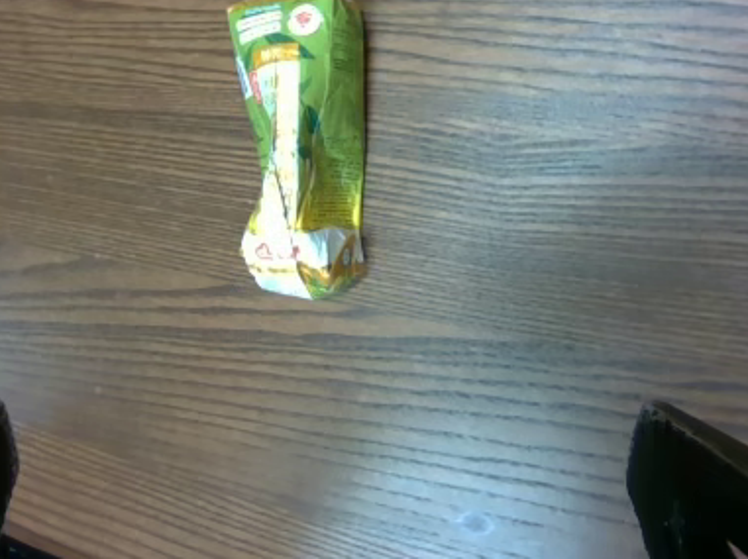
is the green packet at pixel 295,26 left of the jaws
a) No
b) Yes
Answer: b
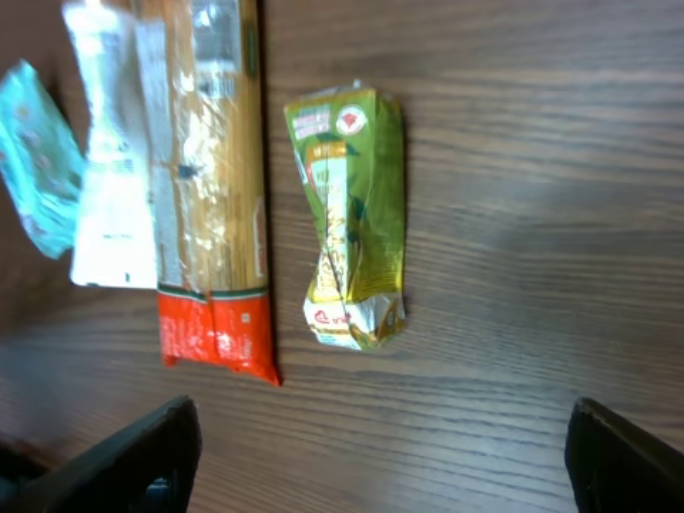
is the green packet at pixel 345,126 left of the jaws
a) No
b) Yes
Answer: b
